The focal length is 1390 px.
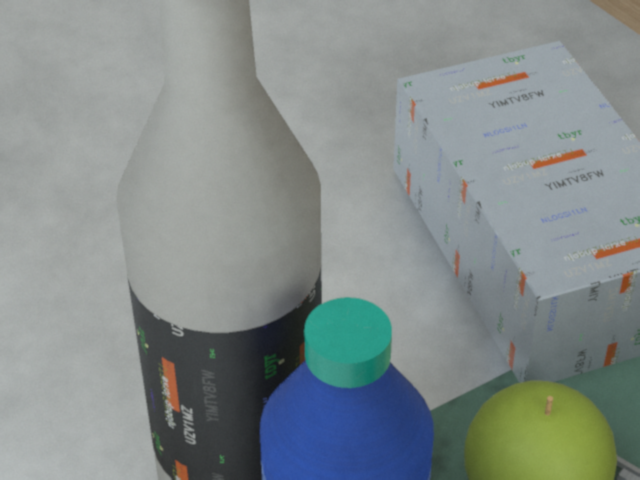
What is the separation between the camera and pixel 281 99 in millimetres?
846

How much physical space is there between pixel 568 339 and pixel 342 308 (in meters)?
0.218

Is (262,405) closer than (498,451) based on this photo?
Yes

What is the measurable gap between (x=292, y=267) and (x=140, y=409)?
20.2 cm

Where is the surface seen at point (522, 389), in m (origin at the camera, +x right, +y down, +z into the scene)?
(0.089, 0.066, 0.615)

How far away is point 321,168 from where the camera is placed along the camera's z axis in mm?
802

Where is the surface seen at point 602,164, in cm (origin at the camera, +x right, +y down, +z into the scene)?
(14.2, -3.8, 70.3)

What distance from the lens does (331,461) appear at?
0.490 meters

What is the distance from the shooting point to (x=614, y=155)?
70.8cm

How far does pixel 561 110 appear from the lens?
2.405ft

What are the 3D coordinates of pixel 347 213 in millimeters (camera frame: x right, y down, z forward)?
(15, -15, 776)

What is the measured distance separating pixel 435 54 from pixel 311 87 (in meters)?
0.084

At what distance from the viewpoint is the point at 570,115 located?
0.730m

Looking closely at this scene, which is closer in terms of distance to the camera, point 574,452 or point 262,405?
point 262,405

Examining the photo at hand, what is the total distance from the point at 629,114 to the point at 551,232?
0.639 feet

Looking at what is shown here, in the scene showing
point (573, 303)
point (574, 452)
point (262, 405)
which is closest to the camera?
point (262, 405)

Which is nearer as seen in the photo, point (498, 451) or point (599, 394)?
point (498, 451)

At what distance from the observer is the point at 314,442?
49.0 centimetres

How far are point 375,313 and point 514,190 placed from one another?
0.746 ft

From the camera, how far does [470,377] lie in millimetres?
694

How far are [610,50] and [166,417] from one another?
0.439 meters

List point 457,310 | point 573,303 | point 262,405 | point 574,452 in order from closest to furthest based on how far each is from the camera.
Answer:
point 262,405 < point 574,452 < point 573,303 < point 457,310

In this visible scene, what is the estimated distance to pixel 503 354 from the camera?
2.302 feet
